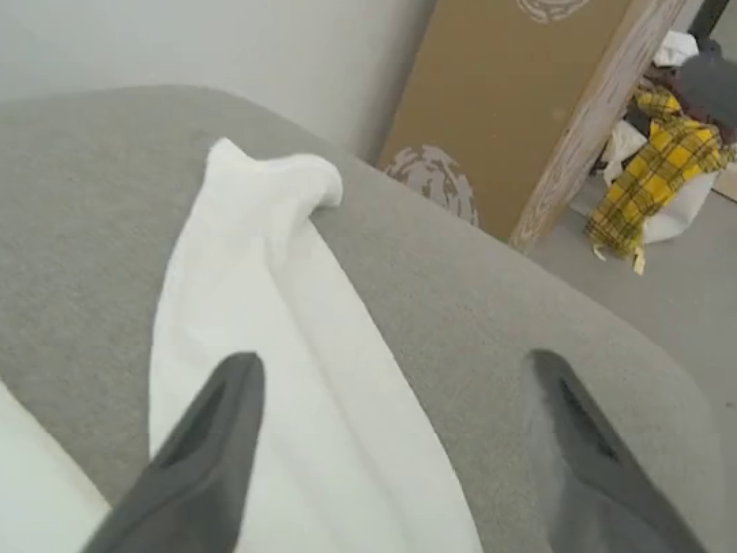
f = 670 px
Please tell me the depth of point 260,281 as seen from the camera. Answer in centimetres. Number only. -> 31.7
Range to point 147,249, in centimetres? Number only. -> 32.9
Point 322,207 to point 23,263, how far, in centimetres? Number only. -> 18.2
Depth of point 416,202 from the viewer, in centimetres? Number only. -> 49.7
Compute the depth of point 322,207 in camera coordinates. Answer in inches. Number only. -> 16.9
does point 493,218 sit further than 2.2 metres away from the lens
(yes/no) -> No
